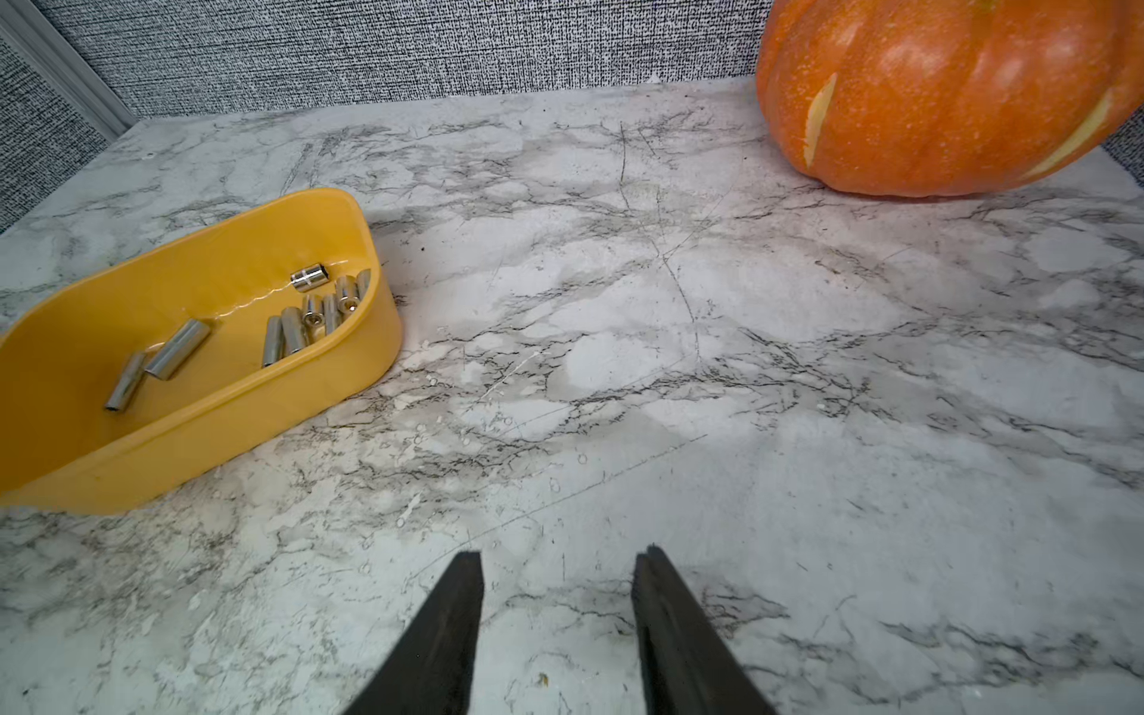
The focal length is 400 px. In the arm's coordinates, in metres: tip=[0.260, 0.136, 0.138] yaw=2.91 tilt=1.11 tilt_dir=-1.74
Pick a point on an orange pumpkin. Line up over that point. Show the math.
Orange pumpkin: at (919, 98)
Where the gripper would land: (592, 623)
Offset right in the image ≈ 0.210 m
Offset up in the image ≈ 0.237 m
Image right, in the arm's axes = (cos(yaw), sin(yaw)) = (cos(2.91), sin(2.91)) = (-0.973, 0.230)
Image up, in the arm's axes = (-sin(yaw), cos(yaw)) = (-0.230, -0.973)
Move = offset right × image right + offset up × image up = 0.210 × (-0.973, 0.230) + 0.237 × (-0.230, -0.973) = (-0.259, -0.182) m
Target = tip + move = (0.260, 0.136) + (-0.259, -0.182) = (0.001, -0.046) m
Distance to move = √((-0.259)² + (-0.182)²) = 0.317 m
Already lined up (within 0.02 m)? 0.317 ≥ 0.02, so no
